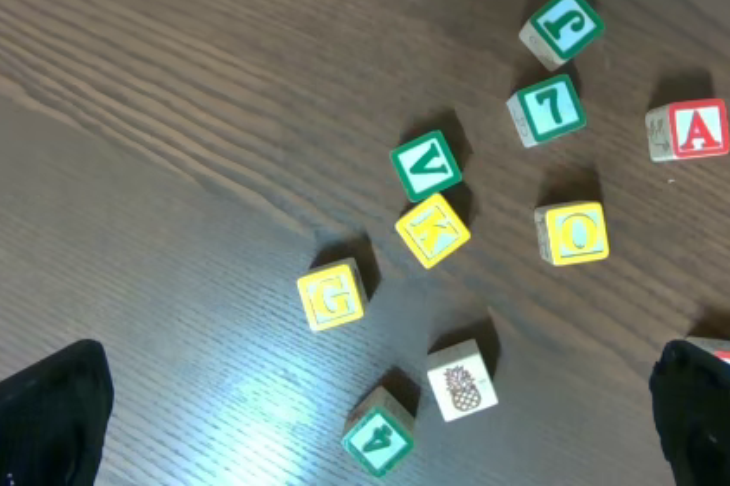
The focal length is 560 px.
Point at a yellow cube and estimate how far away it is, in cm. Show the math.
Pixel: (435, 234)
Endpoints: (409, 248), (454, 214)
Size in pixels = sqrt((454 - 409)**2 + (248 - 214)**2) = 56 px
True size ~ 3.0 cm
Distance from the camera = focal length * true size / size in pixels = 560 * 3.0 / 56 = 30.0 cm
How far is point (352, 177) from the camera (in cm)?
33.3
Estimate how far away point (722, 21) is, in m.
0.32
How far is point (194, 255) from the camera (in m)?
0.34
